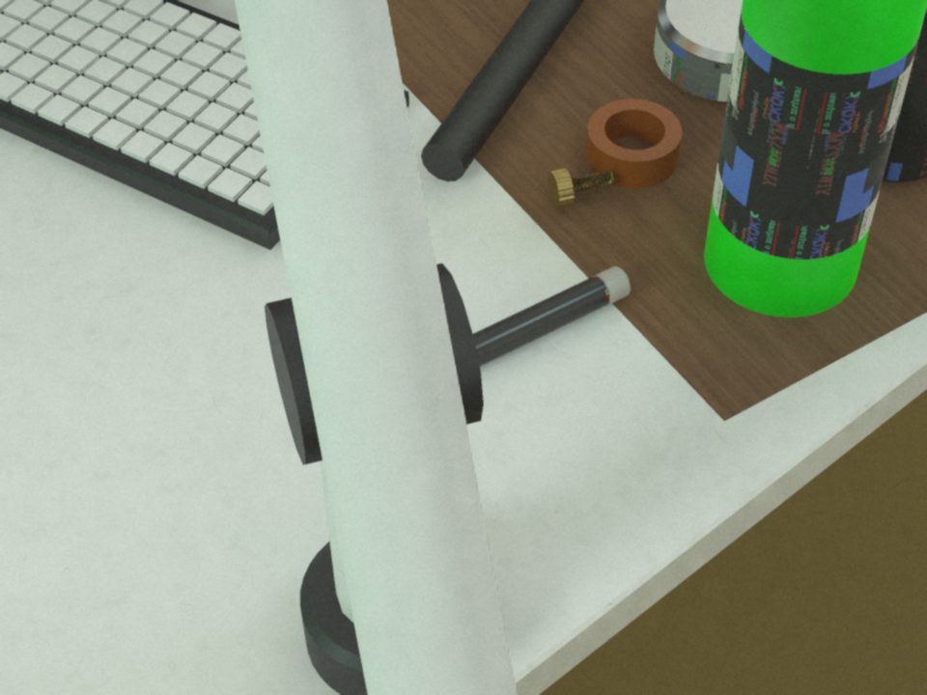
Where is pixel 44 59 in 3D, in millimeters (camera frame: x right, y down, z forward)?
(-233, -160, 885)

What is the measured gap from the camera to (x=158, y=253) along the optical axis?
2.638 feet

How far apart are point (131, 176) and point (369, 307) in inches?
16.73

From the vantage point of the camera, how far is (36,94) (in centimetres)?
86.0

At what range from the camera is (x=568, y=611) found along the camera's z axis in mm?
664

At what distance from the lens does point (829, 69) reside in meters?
0.658

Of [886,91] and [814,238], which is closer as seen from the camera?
[886,91]

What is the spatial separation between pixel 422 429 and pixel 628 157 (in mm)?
412

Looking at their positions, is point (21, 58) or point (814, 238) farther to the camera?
point (21, 58)

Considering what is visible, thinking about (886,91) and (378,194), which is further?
(886,91)

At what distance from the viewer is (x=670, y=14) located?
0.872m

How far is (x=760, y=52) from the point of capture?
0.672 m

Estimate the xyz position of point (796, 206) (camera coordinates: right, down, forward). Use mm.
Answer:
(150, -64, 717)

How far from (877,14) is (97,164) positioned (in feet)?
1.350

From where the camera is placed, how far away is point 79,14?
2.972 feet

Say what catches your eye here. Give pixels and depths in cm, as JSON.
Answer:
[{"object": "marker", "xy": [550, 314], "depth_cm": 75.5}]

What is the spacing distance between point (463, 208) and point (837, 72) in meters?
0.231

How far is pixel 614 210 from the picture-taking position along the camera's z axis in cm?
82.1
